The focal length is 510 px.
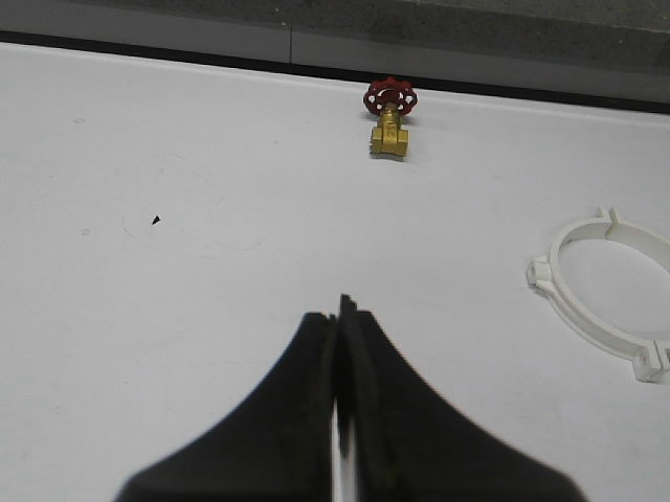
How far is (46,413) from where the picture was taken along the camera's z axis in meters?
0.306

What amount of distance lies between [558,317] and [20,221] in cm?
41.4

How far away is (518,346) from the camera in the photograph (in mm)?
365

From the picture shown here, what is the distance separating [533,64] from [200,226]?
1.240ft

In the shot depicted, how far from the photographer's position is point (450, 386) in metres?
0.341

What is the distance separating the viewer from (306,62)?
558 mm

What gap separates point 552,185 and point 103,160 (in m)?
0.405

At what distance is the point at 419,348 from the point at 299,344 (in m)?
0.267

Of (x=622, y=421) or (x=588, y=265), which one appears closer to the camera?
(x=622, y=421)

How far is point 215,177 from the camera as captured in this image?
44.8 cm

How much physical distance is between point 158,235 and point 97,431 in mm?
149

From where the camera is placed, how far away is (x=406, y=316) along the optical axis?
1.225ft

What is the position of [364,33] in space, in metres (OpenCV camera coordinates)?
(0.029, -0.197, 0.525)

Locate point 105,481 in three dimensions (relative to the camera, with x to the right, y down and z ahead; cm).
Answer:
(-12.7, 14.0, 28.5)

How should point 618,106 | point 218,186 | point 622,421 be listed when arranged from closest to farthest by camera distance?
point 622,421 → point 218,186 → point 618,106

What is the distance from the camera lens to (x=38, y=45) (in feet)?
1.817

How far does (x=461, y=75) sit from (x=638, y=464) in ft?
1.302

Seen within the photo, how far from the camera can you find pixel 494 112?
547 millimetres

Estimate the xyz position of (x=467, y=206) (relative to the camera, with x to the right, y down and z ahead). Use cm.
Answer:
(11.6, -1.9, 45.3)

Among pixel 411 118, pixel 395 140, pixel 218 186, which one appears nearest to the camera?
pixel 218 186

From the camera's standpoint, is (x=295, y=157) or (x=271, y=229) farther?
(x=295, y=157)

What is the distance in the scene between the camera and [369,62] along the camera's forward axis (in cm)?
55.4

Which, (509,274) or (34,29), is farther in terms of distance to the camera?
(34,29)
